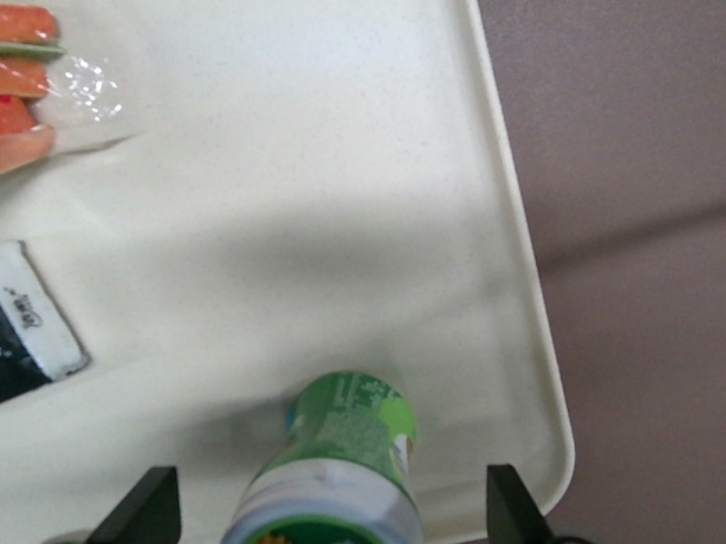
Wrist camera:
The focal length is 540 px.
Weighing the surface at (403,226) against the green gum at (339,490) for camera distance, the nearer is the green gum at (339,490).
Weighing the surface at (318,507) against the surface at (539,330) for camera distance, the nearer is the surface at (318,507).
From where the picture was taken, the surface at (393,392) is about 20.2 cm away.
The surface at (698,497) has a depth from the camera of 20.9 cm.
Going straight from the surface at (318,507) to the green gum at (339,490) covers 0.7 cm.
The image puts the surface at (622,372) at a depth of 20.1 cm.
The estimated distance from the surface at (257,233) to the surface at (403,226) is 5.4 cm.
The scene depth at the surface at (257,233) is 20.0 cm.
